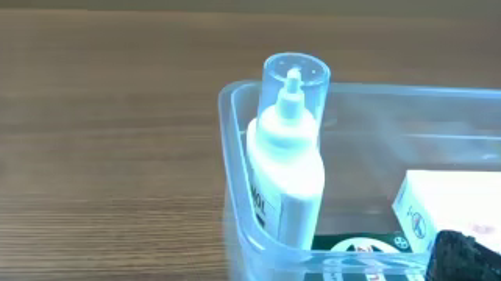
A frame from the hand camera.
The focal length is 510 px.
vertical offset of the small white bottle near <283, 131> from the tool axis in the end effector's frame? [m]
0.050 meters down
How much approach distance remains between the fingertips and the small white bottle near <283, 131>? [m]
0.122 meters
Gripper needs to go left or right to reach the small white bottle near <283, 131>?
right
